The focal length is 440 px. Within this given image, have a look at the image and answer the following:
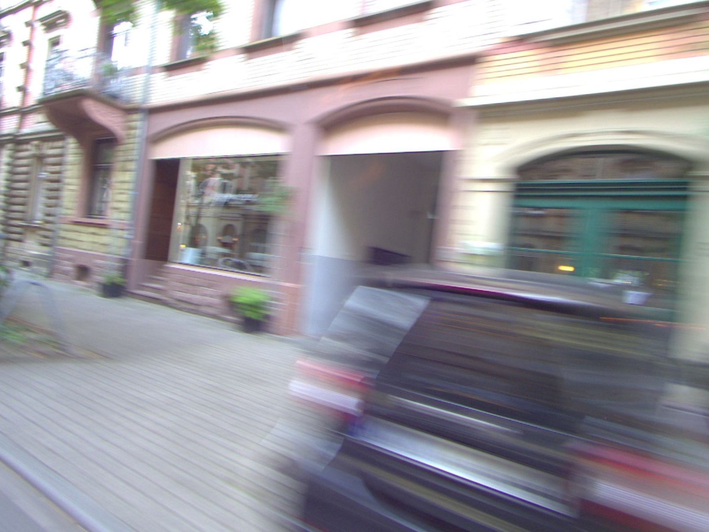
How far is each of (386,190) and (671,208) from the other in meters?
6.23

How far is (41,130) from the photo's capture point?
13.2 metres

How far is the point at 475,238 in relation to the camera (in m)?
6.11

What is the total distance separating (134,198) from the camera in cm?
1051

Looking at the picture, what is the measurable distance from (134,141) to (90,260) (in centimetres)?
322

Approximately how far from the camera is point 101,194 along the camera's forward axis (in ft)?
40.5

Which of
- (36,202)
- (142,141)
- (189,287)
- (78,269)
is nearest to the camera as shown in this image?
(189,287)

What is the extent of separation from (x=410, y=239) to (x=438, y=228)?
108 inches

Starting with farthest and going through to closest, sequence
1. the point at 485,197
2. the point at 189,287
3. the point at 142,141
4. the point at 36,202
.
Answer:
the point at 36,202 > the point at 142,141 > the point at 189,287 > the point at 485,197

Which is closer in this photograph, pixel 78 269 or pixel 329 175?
pixel 329 175

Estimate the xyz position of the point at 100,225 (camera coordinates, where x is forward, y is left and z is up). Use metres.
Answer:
(11.07, 6.52, 0.99)

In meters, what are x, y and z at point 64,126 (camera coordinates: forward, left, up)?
(11.51, 7.72, 3.58)

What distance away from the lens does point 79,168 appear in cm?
1189

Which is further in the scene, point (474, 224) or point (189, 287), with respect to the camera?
point (189, 287)

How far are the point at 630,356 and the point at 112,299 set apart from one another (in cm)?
1074

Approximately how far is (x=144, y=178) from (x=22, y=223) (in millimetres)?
6264

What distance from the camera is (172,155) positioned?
1017 centimetres

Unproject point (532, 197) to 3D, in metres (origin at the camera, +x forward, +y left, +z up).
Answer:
(6.04, -2.41, 0.90)

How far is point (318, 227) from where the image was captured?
8.39m

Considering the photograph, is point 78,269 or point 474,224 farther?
point 78,269

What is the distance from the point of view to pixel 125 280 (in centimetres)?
1030

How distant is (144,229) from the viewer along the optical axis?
10.5 metres

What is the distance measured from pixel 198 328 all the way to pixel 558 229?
8.94 m
